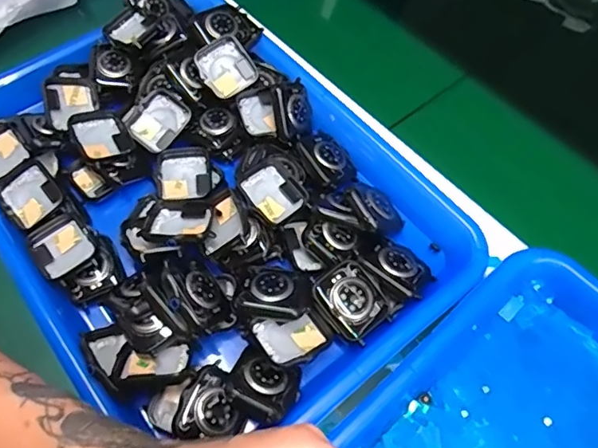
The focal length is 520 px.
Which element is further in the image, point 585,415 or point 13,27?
point 13,27

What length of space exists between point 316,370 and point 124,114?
9.13 inches

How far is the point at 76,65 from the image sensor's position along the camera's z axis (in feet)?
1.283

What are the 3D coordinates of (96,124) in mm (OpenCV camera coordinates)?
(-144, -71, 359)

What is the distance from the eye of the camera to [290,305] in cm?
30.1

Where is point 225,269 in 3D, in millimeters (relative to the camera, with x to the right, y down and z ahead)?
(-47, 29, 324)

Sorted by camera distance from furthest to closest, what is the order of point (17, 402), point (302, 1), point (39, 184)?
point (302, 1) → point (39, 184) → point (17, 402)

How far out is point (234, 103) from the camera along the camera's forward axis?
372 mm

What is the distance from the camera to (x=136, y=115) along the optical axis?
14.57 inches

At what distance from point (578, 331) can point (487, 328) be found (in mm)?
56

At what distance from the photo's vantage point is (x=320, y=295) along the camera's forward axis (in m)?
0.311

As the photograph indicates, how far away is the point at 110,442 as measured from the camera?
214 millimetres

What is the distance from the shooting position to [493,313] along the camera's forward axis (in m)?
0.334

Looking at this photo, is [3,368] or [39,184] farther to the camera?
[39,184]

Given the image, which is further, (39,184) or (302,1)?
(302,1)

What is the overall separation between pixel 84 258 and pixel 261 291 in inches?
4.40

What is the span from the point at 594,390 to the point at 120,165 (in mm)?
327

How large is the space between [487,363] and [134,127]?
28.2cm

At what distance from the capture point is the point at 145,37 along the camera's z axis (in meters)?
0.378

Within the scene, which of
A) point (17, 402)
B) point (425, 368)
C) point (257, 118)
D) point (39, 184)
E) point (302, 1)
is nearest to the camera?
point (17, 402)

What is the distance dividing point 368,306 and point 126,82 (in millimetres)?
241

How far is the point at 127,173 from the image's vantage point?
35.6 cm

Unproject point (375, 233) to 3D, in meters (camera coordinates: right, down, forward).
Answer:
(0.049, 0.006, 0.341)
